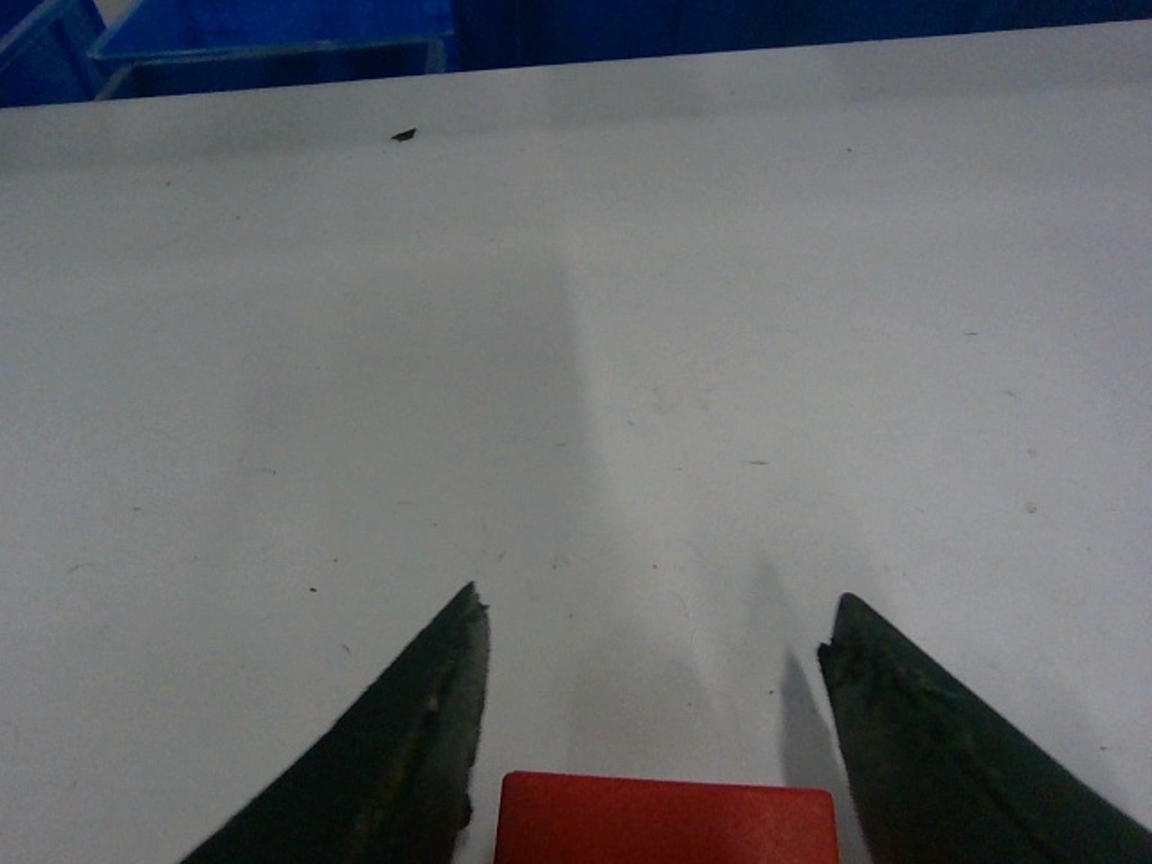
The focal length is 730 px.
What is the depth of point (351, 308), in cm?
16.4
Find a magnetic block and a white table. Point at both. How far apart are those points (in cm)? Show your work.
Magnetic block: pixel (665, 819), depth: about 8.0 cm
White table: pixel (578, 362), depth: about 15.4 cm
Offset across the image: about 6.1 cm
Depth offset = 15.4 - 8.0 = 7.4 cm
Total distance = sqrt(offset across the image^2 + depth offset^2) = sqrt(6.1^2 + 7.4^2) = 9.6 cm
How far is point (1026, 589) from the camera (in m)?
0.122
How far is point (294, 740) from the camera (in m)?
0.112
